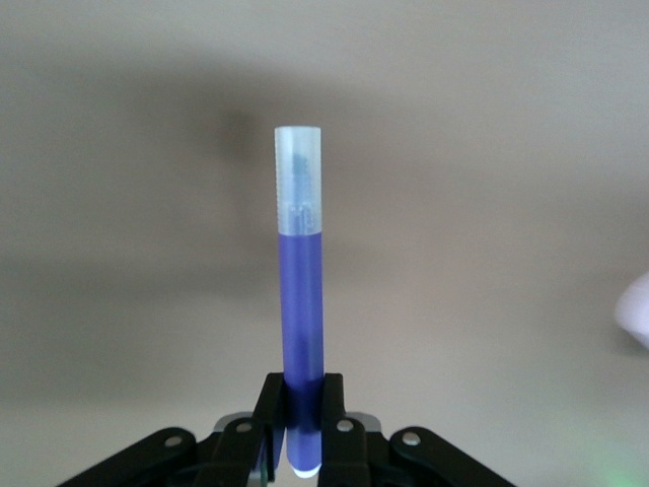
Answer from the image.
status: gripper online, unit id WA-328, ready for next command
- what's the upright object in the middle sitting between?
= the two black gripper fingers
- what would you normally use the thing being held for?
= it's normally used for writing or drawing.
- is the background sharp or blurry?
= blurry and out of focus
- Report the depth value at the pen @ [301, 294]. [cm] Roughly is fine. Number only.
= 14
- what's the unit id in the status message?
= WA-328
